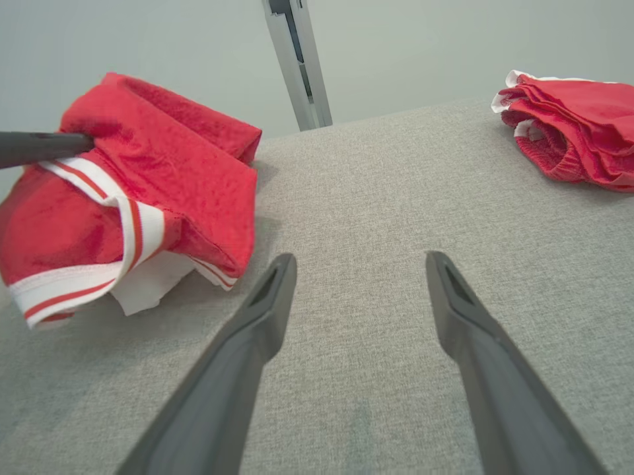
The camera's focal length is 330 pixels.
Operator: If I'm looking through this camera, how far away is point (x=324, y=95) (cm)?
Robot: 69.9
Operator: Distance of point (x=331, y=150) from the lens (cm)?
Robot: 35.1
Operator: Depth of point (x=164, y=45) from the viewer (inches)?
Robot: 25.1
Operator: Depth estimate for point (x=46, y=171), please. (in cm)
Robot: 18.8
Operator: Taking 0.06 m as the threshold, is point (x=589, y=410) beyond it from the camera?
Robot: Yes.
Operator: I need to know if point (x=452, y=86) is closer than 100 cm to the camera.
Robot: Yes.
